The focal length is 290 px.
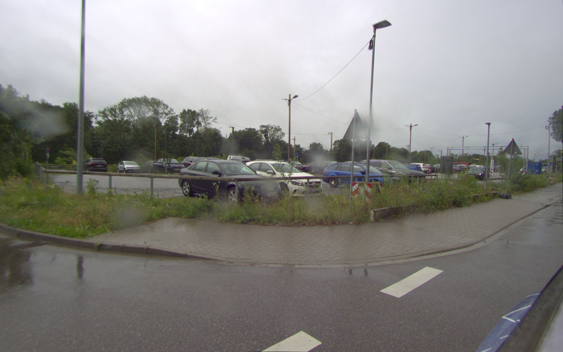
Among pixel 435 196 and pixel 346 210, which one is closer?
pixel 346 210

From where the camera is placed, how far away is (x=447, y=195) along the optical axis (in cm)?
1037

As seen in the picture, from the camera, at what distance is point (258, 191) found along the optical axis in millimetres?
8994

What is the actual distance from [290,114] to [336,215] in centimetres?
2544

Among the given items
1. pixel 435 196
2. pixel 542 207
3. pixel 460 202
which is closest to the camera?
pixel 435 196

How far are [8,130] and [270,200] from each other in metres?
13.9

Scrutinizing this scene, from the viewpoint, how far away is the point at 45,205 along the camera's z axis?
6.97 metres

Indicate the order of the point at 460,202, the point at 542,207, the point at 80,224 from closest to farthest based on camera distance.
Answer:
the point at 80,224 < the point at 460,202 < the point at 542,207

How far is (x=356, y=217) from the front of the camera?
7.67 m

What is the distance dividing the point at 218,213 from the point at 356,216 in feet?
11.9

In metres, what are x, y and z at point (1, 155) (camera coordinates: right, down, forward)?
(-14.25, -0.84, 15.03)

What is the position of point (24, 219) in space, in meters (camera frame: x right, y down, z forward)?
(-6.01, 1.07, 6.91)

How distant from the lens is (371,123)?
1065 centimetres

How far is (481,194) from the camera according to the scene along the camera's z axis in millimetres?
13061

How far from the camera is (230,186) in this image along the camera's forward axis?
9.59 m

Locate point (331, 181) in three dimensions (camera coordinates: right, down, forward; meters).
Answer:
(3.15, 0.48, 17.14)

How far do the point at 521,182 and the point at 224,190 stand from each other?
21680 mm

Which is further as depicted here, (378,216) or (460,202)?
(460,202)

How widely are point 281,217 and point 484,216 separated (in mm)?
6086

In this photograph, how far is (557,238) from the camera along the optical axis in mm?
6344

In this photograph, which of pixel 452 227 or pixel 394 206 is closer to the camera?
pixel 452 227

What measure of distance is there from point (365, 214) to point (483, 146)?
97.2 ft

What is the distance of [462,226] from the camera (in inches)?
289
